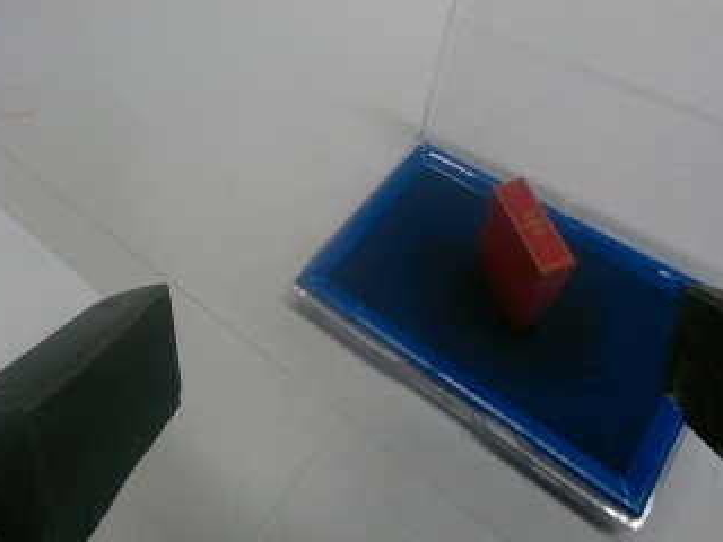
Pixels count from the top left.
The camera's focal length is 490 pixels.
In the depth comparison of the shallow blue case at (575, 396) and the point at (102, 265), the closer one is the shallow blue case at (575, 396).
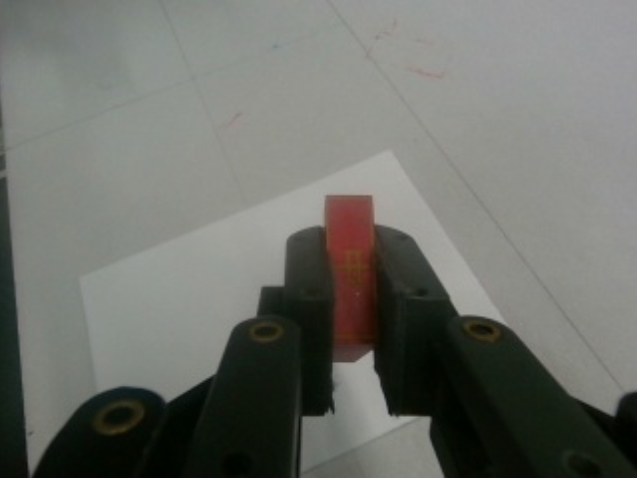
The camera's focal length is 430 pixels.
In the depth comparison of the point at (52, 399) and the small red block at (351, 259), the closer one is the small red block at (351, 259).
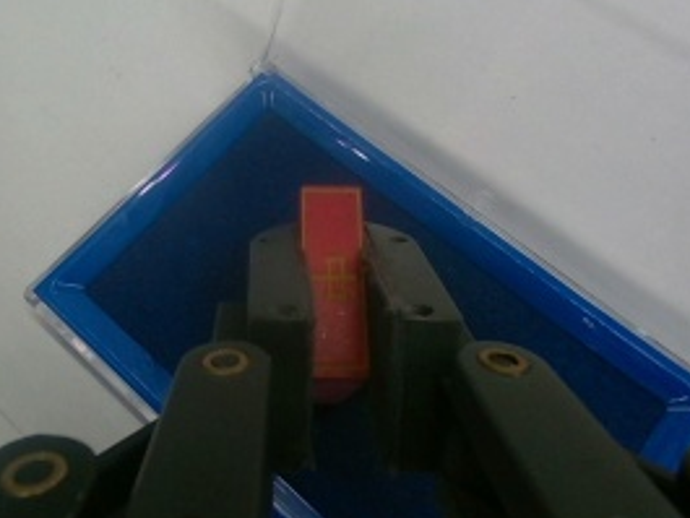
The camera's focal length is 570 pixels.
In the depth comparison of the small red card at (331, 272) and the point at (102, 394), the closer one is the small red card at (331, 272).
